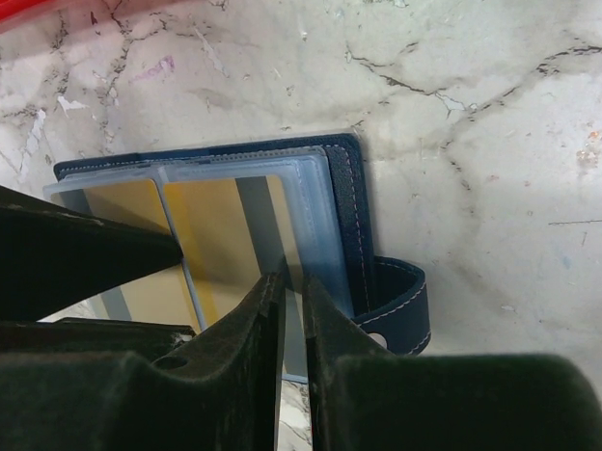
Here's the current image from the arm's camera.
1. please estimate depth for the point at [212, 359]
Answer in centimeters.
7.4 centimeters
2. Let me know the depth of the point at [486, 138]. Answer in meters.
0.111 meters
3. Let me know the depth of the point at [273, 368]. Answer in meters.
0.114 meters
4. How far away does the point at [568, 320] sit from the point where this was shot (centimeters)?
11.8 centimeters
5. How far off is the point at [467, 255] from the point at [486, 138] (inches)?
1.4 inches
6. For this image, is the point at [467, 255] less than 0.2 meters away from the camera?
Yep
